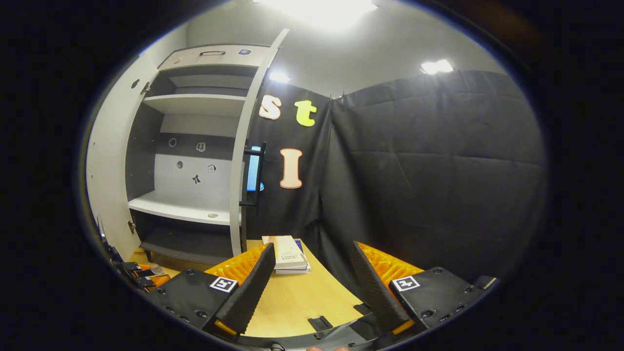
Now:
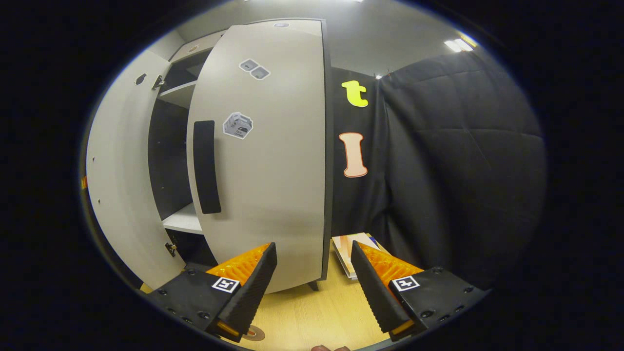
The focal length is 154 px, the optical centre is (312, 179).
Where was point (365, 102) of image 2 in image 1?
[312, 122]
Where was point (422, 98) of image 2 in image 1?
[363, 122]
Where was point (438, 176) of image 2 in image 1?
[364, 192]
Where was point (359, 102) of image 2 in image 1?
[306, 121]
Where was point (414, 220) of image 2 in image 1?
[341, 230]
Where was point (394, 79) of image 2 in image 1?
[345, 102]
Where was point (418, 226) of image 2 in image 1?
[345, 236]
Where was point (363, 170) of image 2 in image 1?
[298, 183]
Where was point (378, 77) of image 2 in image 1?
[333, 98]
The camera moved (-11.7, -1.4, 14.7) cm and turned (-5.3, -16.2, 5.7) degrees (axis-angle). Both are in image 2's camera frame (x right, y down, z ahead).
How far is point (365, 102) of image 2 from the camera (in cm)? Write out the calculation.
Same point in image 1: (312, 122)
Lens distortion: too large to triangulate
Depth by eye ≈ 96.7 cm
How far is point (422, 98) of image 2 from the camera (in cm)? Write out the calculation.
Same point in image 1: (363, 122)
Lens distortion: too large to triangulate
Depth by eye ≈ 62.8 cm
